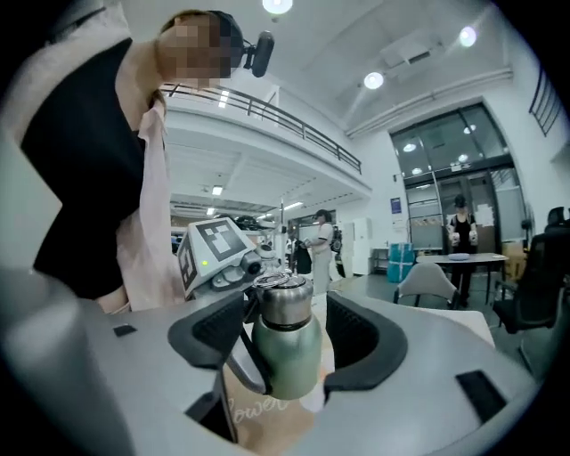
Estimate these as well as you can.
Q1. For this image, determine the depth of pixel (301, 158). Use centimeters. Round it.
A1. Pixel (301, 158) sits about 221 cm away.

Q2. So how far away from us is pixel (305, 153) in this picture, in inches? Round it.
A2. Estimated at 89 in.

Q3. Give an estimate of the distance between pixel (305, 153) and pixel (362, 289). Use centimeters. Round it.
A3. It's about 288 cm.

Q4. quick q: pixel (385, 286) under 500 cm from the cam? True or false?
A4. True

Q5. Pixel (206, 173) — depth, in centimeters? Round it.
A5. The depth is 268 cm.

